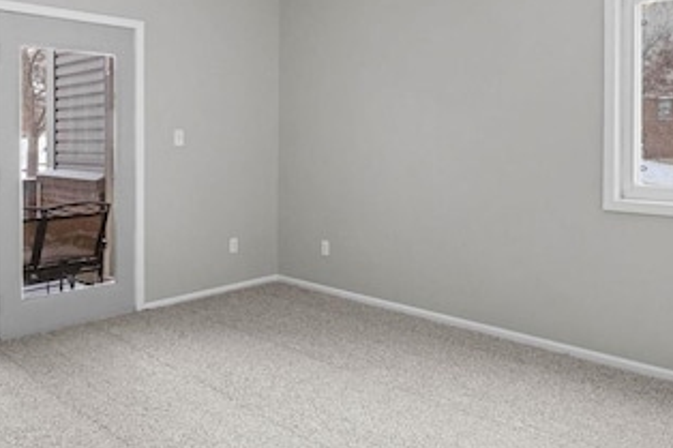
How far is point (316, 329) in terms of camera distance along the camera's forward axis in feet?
14.5

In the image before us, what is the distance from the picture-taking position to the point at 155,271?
4854 mm

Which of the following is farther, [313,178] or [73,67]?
[313,178]

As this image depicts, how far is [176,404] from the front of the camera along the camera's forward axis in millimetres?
3250

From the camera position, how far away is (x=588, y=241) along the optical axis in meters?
3.79

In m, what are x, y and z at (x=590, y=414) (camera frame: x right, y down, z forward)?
(1.15, 0.84, 3.17)

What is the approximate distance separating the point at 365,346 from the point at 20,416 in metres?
1.88

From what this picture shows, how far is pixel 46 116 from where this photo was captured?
4.14m

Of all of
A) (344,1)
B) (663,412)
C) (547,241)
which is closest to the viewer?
(663,412)

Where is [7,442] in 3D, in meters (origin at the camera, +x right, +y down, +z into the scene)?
(-1.35, 0.88, 2.86)

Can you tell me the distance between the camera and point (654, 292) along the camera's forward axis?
3.58 metres

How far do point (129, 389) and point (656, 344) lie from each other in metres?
2.71

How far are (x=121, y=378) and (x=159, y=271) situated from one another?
141cm

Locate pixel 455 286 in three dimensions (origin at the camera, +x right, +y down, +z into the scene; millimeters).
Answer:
(782, 390, 4486)

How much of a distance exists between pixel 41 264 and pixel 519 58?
128 inches

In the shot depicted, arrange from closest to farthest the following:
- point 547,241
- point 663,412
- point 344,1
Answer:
point 663,412 < point 547,241 < point 344,1

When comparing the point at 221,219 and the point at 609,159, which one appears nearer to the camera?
the point at 609,159

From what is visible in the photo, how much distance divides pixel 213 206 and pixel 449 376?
2.37 meters

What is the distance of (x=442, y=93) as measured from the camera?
439 cm

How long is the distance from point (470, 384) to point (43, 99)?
3.04 m

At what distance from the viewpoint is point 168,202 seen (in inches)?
192

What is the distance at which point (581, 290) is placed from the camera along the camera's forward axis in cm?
386
